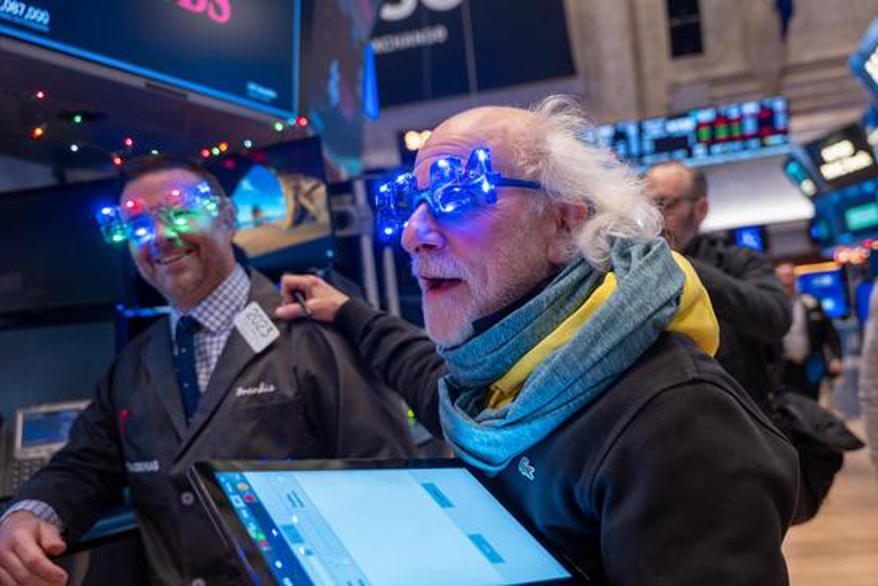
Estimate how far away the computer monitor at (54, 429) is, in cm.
249.2
